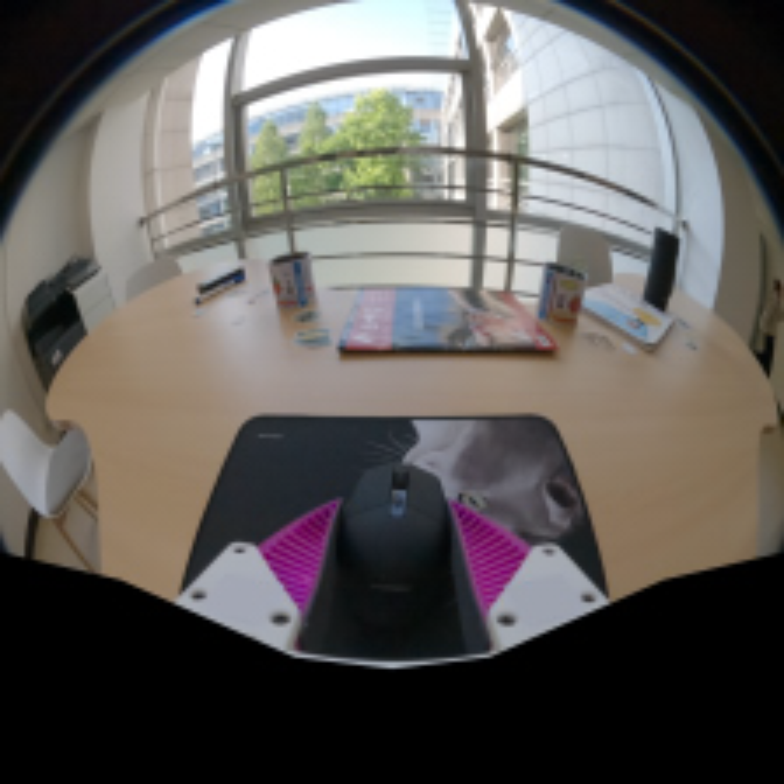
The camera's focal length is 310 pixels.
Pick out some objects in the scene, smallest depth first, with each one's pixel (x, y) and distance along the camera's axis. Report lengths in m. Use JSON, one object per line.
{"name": "black mouse pad", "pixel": [519, 474], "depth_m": 0.222}
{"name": "printed mug", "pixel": [561, 295], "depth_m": 0.387}
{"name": "white paper booklet", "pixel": [638, 320], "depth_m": 0.429}
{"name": "printed mug", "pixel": [292, 281], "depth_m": 0.457}
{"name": "white chair", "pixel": [586, 250], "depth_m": 1.112}

